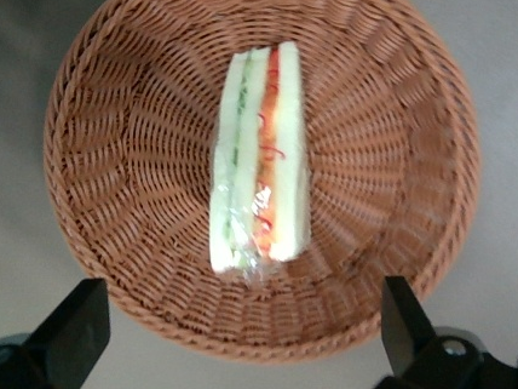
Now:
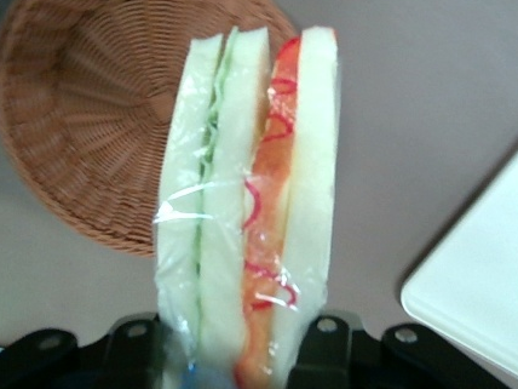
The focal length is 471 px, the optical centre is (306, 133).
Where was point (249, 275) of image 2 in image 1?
moved
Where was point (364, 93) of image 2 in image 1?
[511, 182]
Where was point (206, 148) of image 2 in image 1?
moved
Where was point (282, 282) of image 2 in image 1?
moved
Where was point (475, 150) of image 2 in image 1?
out of view
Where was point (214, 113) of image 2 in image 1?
moved
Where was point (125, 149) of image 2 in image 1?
[197, 205]
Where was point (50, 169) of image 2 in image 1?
[99, 217]
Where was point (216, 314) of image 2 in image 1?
moved
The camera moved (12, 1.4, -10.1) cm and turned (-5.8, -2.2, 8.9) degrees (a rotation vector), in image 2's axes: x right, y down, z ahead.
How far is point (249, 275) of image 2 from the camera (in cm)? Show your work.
Same point in image 1: it moved, so can't triangulate
Estimated depth: about 11.9 cm
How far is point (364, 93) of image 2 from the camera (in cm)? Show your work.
Same point in image 1: (511, 182)
Lens distortion: small
With the camera's turn undone = (511, 182) rotated by (5.8, 2.2, -8.9) degrees = (534, 101)
Shift in x = 534 - 364 = 170 px
Pixels from centre = 534 - 306 = 228 px
Depth = (focal length * move right - pixels from centre * move ahead) / shift = (471 * 12 - 228 * (-10.1)) / 170 = (5652 - (-2302.8)) / 170 = 7954.8 / 170 = 46.8 cm
